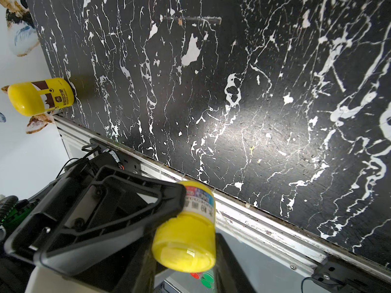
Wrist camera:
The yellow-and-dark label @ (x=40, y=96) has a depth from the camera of 370 mm.
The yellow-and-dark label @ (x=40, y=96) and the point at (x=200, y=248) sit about 500 mm from each other.
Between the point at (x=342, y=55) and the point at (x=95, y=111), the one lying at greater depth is the point at (x=95, y=111).
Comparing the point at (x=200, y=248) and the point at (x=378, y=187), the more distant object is the point at (x=378, y=187).
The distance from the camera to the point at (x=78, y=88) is 412 mm.
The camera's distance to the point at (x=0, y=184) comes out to 481 mm.
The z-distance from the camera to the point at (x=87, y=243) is 77 mm.
